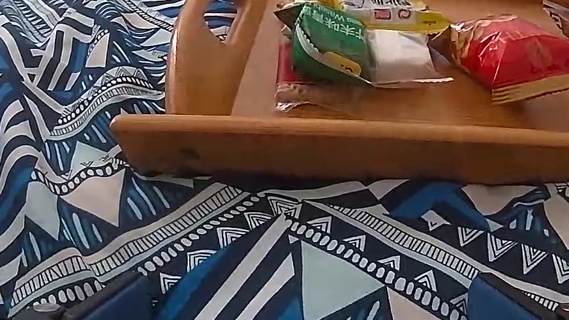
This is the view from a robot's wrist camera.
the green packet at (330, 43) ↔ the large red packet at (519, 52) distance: 9.1 cm
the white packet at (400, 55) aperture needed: 3.1 cm
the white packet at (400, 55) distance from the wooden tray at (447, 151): 7.0 cm
